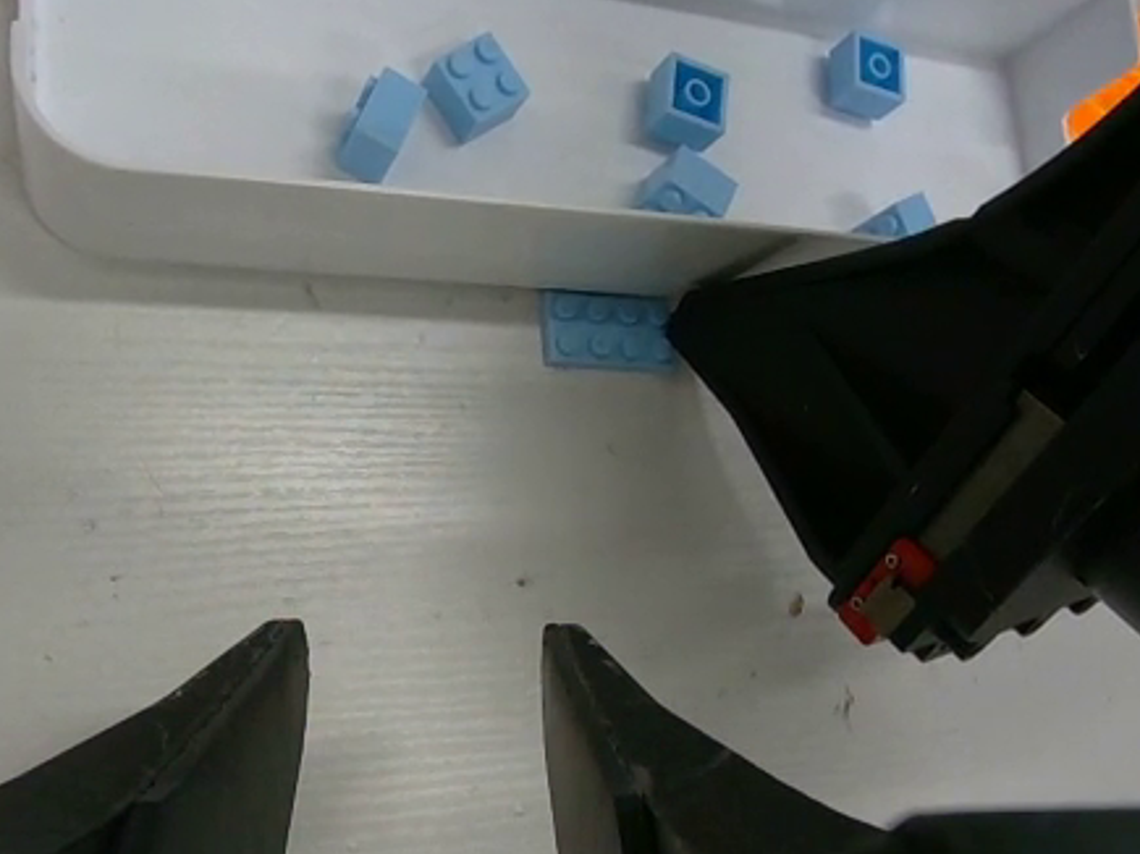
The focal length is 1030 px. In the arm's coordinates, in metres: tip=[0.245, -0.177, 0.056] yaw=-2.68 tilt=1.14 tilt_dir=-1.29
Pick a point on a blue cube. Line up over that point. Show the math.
Blue cube: pixel (866, 66)
Going straight down, the gripper lands at: (349, 671)
Error right in the picture ≈ 0.123 m
Error up in the picture ≈ 0.151 m
Picture right, in the arm's axes = (cos(yaw), sin(yaw)) = (cos(-2.68), sin(-2.68)) = (-0.895, -0.445)
Picture up, in the arm's axes = (-sin(yaw), cos(yaw)) = (0.445, -0.895)
Move = error right × picture right + error up × picture up = 0.123 × (-0.895, -0.445) + 0.151 × (0.445, -0.895) = (-0.043, -0.190) m
New position = tip + move = (0.245, -0.177) + (-0.043, -0.190) = (0.202, -0.367) m
Length of the move = √((-0.043)² + (-0.190)²) = 0.195 m
Lined up before moving (within 0.02 m)? 0.195 ≥ 0.02, so no
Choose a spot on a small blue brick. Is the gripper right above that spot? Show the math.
Small blue brick: pixel (475, 85)
Going straight down, the gripper lands at: (349, 671)
Error right in the picture ≈ 0.019 m
Error up in the picture ≈ 0.121 m
Picture right, in the arm's axes = (cos(yaw), sin(yaw)) = (cos(-2.68), sin(-2.68)) = (-0.895, -0.445)
Picture up, in the arm's axes = (-sin(yaw), cos(yaw)) = (0.445, -0.895)
Move = error right × picture right + error up × picture up = 0.019 × (-0.895, -0.445) + 0.121 × (0.445, -0.895) = (0.037, -0.117) m
New position = tip + move = (0.245, -0.177) + (0.037, -0.117) = (0.282, -0.294) m
Length of the move = √(0.037² + (-0.117)²) = 0.123 m
Lined up (within 0.02 m)? 0.123 ≥ 0.02, so no
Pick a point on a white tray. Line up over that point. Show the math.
White tray: pixel (200, 32)
Going straight down, the gripper lands at: (349, 671)
Error right in the picture ≈ -0.036 m
Error up in the picture ≈ 0.125 m
Picture right, in the arm's axes = (cos(yaw), sin(yaw)) = (cos(-2.68), sin(-2.68)) = (-0.895, -0.445)
Picture up, in the arm's axes = (-sin(yaw), cos(yaw)) = (0.445, -0.895)
Move = error right × picture right + error up × picture up = -0.036 × (-0.895, -0.445) + 0.125 × (0.445, -0.895) = (0.088, -0.096) m
New position = tip + move = (0.245, -0.177) + (0.088, -0.096) = (0.333, -0.273) m
Length of the move = √(0.088² + (-0.096)²) = 0.130 m
Lined up before moving (within 0.02 m)? 0.130 ≥ 0.02, so no
